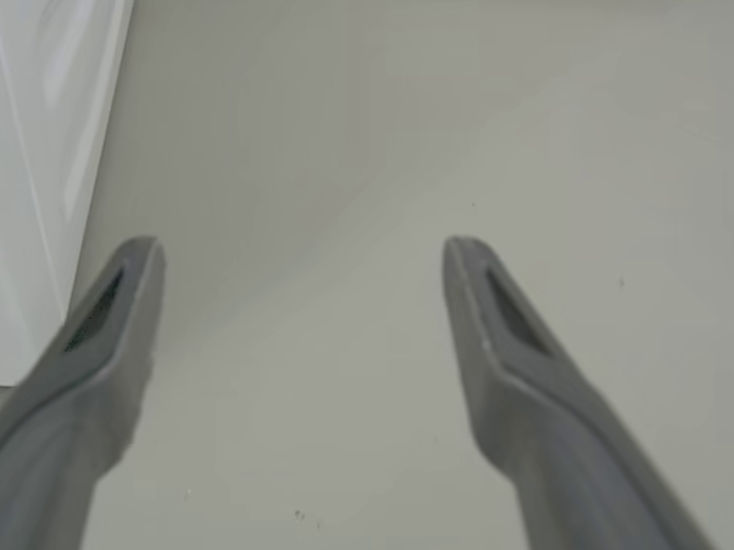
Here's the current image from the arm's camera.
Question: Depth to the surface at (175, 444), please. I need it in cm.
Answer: The camera is 45.7 cm from the surface at (175, 444).

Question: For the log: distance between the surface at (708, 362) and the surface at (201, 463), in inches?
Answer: Around 15.4 in, point to point.

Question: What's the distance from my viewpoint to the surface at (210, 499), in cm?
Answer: The depth is 44.3 cm.

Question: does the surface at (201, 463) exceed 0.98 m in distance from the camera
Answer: no

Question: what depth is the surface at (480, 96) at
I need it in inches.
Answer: That's 27.7 in.

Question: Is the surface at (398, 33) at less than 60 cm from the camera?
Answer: no

